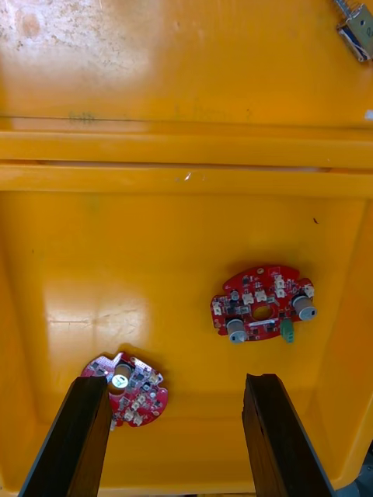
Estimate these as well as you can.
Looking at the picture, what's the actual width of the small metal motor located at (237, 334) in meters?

0.015

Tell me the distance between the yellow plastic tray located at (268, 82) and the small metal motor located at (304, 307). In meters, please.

0.179

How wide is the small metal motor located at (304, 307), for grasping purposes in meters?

0.016

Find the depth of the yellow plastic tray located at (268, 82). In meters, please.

0.212

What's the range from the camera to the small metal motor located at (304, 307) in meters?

0.259

